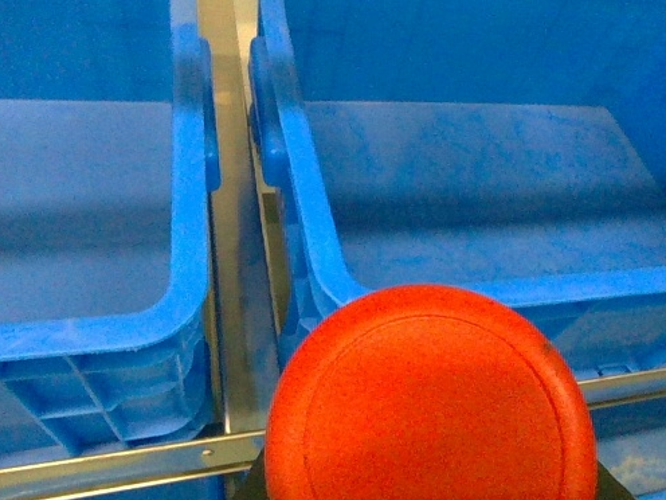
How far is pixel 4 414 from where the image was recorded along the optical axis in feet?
0.832

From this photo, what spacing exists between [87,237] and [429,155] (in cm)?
30.4

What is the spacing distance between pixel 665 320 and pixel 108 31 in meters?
0.446

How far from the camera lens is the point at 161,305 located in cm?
21.4

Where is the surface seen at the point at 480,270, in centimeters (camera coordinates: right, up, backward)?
(12.5, -1.8, -45.8)

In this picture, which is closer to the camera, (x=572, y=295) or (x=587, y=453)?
(x=587, y=453)

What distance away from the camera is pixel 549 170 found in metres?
0.541

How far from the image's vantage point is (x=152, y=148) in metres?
0.465

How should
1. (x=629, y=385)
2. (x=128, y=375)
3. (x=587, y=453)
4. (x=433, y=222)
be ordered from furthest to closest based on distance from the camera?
(x=433, y=222) > (x=629, y=385) > (x=128, y=375) > (x=587, y=453)

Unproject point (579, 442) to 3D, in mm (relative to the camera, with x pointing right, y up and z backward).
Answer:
(28, -22, -59)

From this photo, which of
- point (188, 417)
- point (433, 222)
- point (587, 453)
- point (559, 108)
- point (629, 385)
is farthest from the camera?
point (559, 108)

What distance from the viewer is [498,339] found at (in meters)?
0.063

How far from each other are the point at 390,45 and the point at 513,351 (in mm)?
468

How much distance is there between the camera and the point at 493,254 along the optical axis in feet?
1.544

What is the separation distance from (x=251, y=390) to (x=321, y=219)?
0.147 meters

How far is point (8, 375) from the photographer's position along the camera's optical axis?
21.5 cm

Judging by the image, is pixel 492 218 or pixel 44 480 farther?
pixel 492 218

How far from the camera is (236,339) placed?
1.199 feet

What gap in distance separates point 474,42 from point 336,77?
0.131 m

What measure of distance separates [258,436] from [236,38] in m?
0.395

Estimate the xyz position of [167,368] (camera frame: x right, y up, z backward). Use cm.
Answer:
(-7.7, -5.6, -25.7)

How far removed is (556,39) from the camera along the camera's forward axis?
516mm

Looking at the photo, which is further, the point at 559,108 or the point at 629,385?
the point at 559,108
